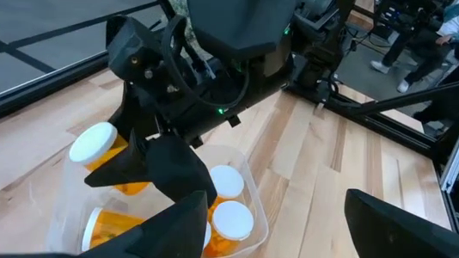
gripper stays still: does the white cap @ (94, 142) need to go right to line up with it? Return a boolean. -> true
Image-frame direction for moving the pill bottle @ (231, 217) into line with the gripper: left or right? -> right
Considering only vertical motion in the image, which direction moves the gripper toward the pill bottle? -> down
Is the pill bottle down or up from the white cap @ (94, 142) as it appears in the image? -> down
